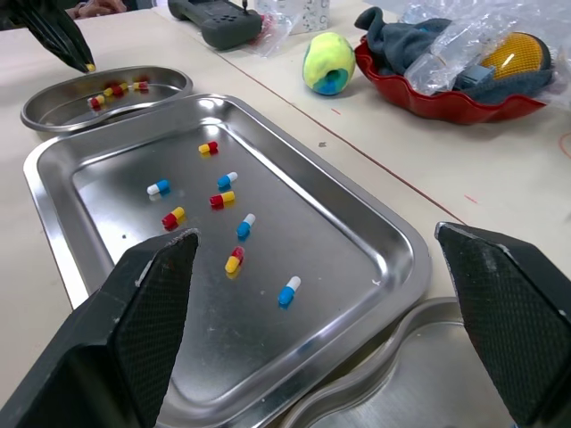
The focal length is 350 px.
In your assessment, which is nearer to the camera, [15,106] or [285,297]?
[285,297]

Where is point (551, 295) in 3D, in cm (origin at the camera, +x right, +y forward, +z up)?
(4.8, 6.2, -1.4)

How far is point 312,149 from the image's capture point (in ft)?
1.153

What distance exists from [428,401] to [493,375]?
0.428 ft

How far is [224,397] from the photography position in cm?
18.1

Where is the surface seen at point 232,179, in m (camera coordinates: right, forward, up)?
(-0.049, 0.315, 0.032)

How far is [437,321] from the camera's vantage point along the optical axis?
0.694ft

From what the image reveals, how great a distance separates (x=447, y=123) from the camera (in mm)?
396

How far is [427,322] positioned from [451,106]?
24.3 cm

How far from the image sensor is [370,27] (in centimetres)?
43.5

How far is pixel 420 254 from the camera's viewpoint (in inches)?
9.05

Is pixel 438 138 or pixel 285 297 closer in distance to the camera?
pixel 285 297

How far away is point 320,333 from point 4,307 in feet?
0.657

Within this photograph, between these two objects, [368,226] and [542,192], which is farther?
[542,192]

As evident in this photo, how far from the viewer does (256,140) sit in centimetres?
35.5

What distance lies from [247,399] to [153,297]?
13.3 centimetres

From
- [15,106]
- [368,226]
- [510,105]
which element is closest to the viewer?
[368,226]

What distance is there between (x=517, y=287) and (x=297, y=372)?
0.136m

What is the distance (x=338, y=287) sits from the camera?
23.7cm

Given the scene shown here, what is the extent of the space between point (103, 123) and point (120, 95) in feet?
0.337

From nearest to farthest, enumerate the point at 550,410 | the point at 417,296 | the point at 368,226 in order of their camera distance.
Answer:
1. the point at 550,410
2. the point at 417,296
3. the point at 368,226

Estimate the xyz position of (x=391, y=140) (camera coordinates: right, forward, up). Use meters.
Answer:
(0.110, 0.367, 0.079)

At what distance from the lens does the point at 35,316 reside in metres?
0.214
